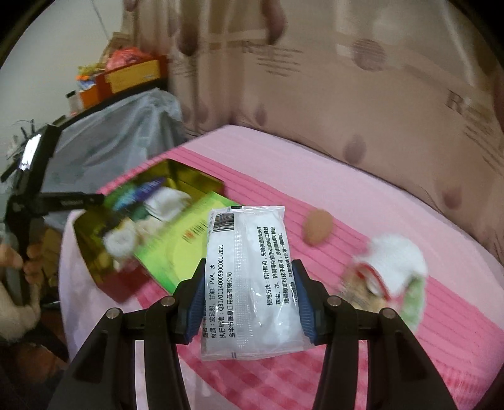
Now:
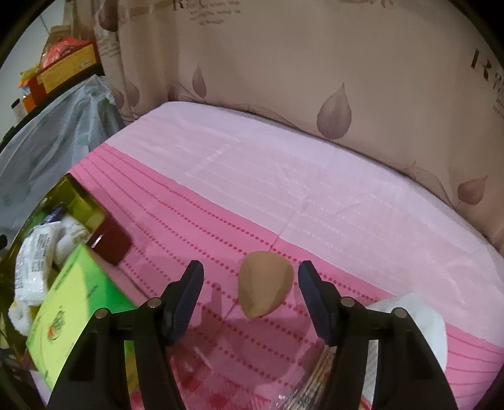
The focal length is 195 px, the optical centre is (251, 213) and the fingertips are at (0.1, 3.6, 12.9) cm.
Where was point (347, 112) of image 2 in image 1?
[364, 145]
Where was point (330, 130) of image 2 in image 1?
[352, 157]
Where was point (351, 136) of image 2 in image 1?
[366, 162]
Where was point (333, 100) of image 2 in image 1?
[355, 137]
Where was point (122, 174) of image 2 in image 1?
[208, 168]
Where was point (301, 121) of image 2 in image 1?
[333, 150]
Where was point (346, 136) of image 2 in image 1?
[363, 162]
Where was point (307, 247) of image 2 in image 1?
[340, 219]
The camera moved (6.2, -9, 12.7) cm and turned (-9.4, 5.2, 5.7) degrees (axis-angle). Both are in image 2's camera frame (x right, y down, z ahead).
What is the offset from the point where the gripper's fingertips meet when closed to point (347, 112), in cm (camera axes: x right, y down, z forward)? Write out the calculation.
Match in image 1: (364, 145)
Lens distortion: too large to triangulate
Estimated depth ≈ 23.9 cm
Right of the camera ≈ 14.5 cm
Down from the camera ≈ -15.3 cm
Offset = (right, down, depth) - fingertips = (14.5, -15.3, 23.9) - (0.1, 3.6, 12.9) = (14.4, -18.9, 11.0) cm
Between the fingers? no
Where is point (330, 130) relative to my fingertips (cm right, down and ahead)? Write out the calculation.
Match in image 1: (352, 157)
Lens distortion: too large to triangulate
Estimated depth ≈ 27.2 cm
Right of the camera ≈ 12.6 cm
Down from the camera ≈ -13.3 cm
Offset = (right, down, depth) - fingertips = (12.6, -13.3, 27.2) - (0.1, 3.6, 12.9) = (12.5, -16.9, 14.3) cm
Between the fingers? no
